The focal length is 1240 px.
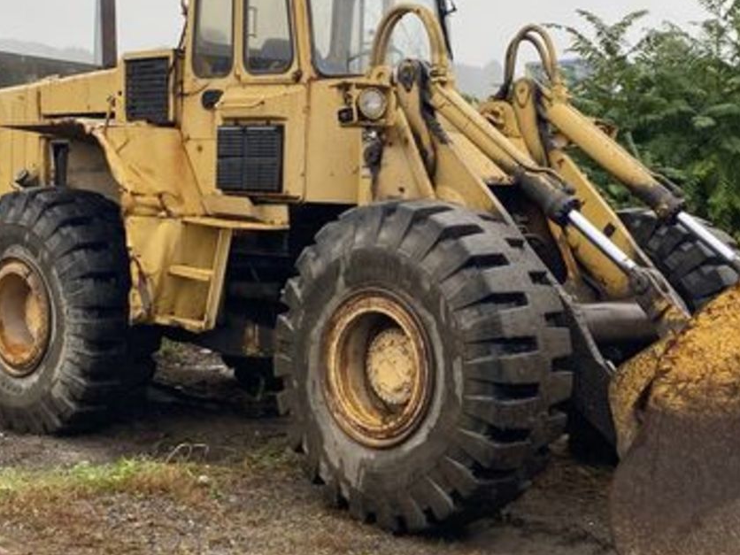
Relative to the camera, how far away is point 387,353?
17.4ft

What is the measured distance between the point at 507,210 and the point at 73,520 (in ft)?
7.86

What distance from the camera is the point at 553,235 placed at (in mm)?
5989

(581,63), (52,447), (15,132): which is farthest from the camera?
(581,63)

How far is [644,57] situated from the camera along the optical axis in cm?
1017

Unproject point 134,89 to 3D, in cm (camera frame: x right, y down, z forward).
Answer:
(-133, -107, 723)

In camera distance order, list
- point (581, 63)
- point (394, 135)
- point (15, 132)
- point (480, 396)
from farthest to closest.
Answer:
1. point (581, 63)
2. point (15, 132)
3. point (394, 135)
4. point (480, 396)

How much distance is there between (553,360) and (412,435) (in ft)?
2.28

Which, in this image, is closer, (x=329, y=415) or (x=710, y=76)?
(x=329, y=415)

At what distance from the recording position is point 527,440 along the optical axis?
4.73 metres

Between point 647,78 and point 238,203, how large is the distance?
15.3ft

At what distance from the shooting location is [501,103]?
646cm

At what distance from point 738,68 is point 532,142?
4.27 meters

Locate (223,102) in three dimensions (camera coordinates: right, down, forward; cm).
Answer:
(-76, -92, 664)

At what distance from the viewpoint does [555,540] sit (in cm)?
526

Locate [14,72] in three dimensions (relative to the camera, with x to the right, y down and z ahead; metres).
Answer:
(-4.65, -2.71, 16.88)

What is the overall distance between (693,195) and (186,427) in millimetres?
4469

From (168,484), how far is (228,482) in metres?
0.33

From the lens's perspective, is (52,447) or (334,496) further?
(52,447)

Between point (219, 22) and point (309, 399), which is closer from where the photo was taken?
point (309, 399)

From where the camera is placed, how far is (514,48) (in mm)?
6467

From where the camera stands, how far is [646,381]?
429cm

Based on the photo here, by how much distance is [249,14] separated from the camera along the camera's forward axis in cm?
659
